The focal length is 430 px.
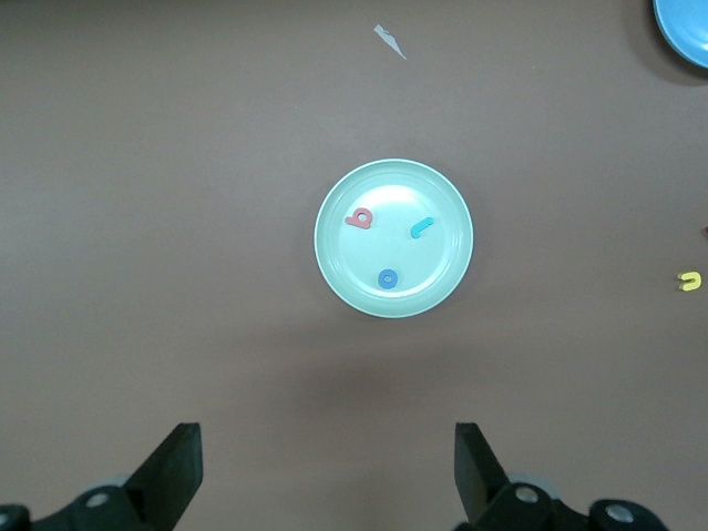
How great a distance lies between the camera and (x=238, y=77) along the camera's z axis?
543mm

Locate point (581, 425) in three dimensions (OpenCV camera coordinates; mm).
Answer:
(312, 219, 581)

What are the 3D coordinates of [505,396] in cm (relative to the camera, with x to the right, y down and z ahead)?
(20.7, 17.8, 57.9)

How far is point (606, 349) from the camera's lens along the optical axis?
569mm

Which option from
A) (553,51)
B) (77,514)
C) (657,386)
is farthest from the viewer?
(657,386)

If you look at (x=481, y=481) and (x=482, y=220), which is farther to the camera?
(x=482, y=220)

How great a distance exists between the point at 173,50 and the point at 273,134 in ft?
0.534

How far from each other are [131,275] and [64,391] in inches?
7.65

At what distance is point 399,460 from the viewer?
592mm

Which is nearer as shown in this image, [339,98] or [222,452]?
[339,98]

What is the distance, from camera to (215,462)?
59.9 cm

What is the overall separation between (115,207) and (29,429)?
341 mm

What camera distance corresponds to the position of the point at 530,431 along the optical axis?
58.3 centimetres

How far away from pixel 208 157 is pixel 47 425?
1.444 ft

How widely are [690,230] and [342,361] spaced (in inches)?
19.15

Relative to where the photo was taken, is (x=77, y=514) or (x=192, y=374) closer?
(x=77, y=514)

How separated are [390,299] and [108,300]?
0.380 meters

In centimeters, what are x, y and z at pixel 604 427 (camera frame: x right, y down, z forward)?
(34.4, 22.2, 58.0)

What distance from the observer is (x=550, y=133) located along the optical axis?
54.2 cm

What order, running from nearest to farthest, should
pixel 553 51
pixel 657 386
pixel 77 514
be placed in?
pixel 77 514 → pixel 553 51 → pixel 657 386

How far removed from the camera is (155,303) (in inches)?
22.72

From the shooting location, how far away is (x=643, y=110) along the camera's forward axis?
0.536 meters

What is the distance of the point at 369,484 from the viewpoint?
0.597 metres
